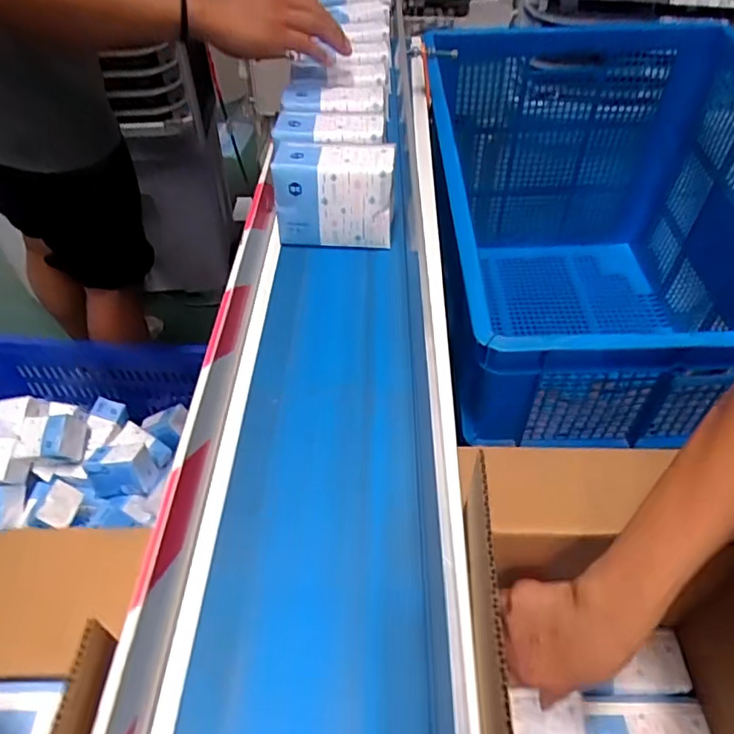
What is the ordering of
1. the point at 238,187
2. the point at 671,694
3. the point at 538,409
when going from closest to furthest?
the point at 671,694, the point at 538,409, the point at 238,187

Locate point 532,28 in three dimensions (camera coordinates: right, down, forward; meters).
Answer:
(0.257, -0.526, 0.881)

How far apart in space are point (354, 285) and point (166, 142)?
873 millimetres

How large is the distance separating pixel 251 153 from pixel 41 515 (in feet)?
3.351

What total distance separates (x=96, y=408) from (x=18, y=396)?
178 mm

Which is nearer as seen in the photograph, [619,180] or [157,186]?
[619,180]

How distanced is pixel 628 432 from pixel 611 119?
64.5 cm

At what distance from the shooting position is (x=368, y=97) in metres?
0.659

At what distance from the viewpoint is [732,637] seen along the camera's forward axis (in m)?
0.511

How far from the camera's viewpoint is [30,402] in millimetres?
1175

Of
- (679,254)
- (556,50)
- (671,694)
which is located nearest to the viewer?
(671,694)

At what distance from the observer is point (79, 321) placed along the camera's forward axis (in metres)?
1.395

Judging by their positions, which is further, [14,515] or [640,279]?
[640,279]

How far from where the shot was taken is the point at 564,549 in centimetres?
48.1

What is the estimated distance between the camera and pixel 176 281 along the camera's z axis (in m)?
1.651

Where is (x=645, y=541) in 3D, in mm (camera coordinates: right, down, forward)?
(187, 117, 380)

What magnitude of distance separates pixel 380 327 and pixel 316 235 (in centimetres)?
12.7

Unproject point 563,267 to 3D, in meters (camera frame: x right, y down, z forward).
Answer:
(0.450, -0.229, 1.297)

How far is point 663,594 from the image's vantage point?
373 millimetres

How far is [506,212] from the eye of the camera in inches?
50.74

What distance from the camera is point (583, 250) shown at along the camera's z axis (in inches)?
51.86

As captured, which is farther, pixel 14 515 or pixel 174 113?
pixel 174 113

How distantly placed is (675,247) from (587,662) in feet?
3.588
